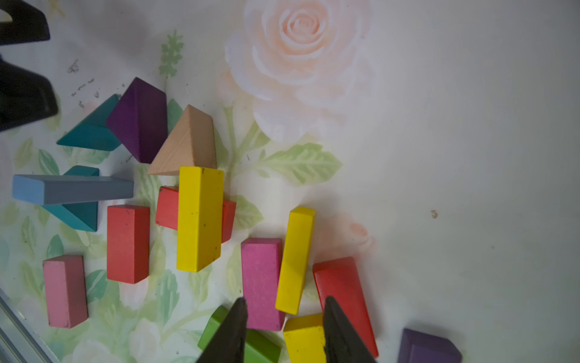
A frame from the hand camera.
What depth would a depth sensor at the camera report for the spot at x=205, y=258?
A. 9.6 in
B. 5.3 in
C. 17.3 in
D. 31.4 in
Answer: B.
Given 3.9 in, is the green block seen at x=263, y=345 nearer the camera than that?
A. Yes
B. No
Answer: B.
Check whether the spot at x=202, y=92 lies at a greater depth than the slim yellow block seen at x=295, y=261.
A. No
B. Yes
Answer: B.
depth from camera for the magenta block seen at x=262, y=283
A. 2.9 in
B. 1.5 in
C. 5.9 in
D. 11.9 in
Answer: C.
Tell me how far into the scene the red block seen at x=345, y=288 sits, measured from the camera.
A. 3.2 in
B. 5.4 in
C. 1.9 in
Answer: B.
What depth does the camera see the spot at x=455, y=282 at?
A. 2.5 in
B. 5.4 in
Answer: B.
Estimate the distance from the camera to the spot at x=76, y=201.
A. 5.7 in
B. 9.6 in
C. 3.4 in
D. 2.0 in
Answer: A.
